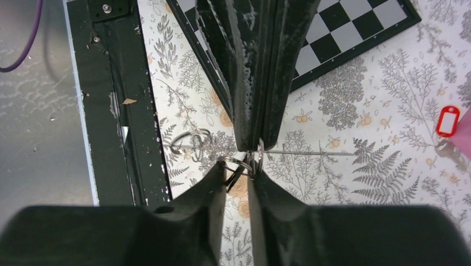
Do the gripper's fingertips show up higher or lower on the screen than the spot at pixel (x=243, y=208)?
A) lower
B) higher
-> B) higher
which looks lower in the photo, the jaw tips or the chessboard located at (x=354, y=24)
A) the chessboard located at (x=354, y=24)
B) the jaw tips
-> B) the jaw tips
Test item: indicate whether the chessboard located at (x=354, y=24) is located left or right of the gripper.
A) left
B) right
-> B) right
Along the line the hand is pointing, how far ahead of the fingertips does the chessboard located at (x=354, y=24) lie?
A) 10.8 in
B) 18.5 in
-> A) 10.8 in
